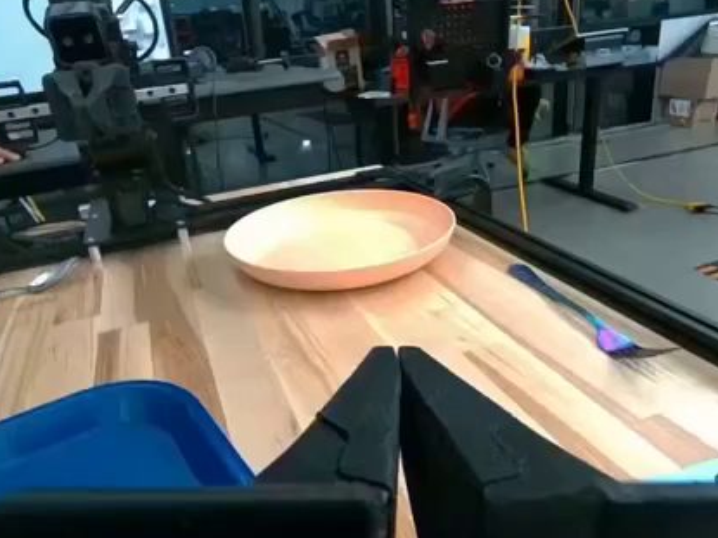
**what depth is pixel column 552, row 220 at
I need it in feet. Number only.**
11.1

**Order pixel column 424, row 61 and pixel column 407, row 303 by distance to the camera: which is closest?**
pixel column 407, row 303

**So is pixel column 116, row 350 further from the camera than 3 ft, would you say? Answer yes or no.**
no

**How far back from the lens is pixel column 502, row 196 (feet)? Number only.**
12.8

**Depth estimate for pixel column 448, row 485, please. I need it in feet. Number only.**
0.2

